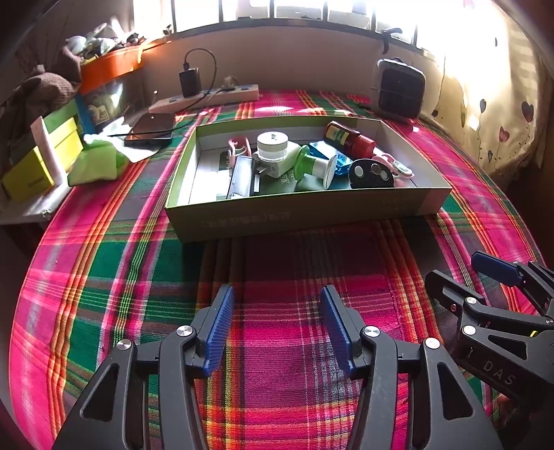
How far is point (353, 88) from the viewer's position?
0.473 m

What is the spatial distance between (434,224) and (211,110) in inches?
16.13

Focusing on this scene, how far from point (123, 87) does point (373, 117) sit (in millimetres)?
624

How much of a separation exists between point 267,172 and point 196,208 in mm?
91

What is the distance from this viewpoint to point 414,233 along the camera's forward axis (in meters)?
0.158

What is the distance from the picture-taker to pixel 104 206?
7.22 inches

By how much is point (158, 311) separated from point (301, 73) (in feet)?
2.013

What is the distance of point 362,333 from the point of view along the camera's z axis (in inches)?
2.84

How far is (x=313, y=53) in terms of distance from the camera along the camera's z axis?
0.410 metres

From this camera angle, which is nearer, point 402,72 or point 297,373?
point 297,373

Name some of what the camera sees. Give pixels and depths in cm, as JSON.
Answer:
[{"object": "shallow cardboard box", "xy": [298, 216], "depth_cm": 14.5}, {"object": "plaid cloth", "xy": [114, 277], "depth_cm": 13.0}]

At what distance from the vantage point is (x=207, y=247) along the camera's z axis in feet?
0.489

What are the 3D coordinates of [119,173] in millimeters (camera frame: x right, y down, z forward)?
(-203, -79, 213)

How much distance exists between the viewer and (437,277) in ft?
0.371

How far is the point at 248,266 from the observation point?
13.9cm

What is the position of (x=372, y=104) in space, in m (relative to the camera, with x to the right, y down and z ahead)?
(0.201, -0.274, 0.351)

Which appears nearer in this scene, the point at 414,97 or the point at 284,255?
the point at 284,255

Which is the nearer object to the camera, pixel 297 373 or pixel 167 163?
pixel 297 373
